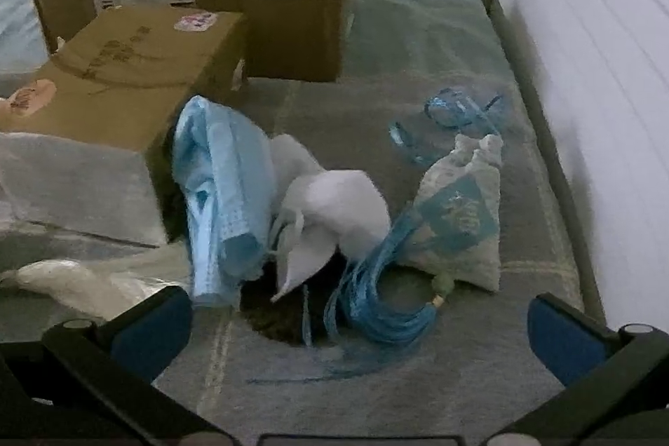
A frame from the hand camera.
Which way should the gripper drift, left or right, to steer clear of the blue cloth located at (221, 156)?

Right

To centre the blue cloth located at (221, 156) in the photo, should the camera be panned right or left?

Left

